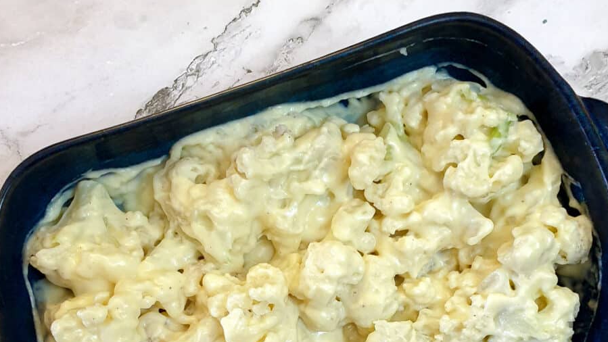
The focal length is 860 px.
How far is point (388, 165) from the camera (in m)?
0.409
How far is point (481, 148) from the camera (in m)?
0.404
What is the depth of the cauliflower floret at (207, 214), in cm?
40.3
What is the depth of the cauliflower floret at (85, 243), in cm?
39.9
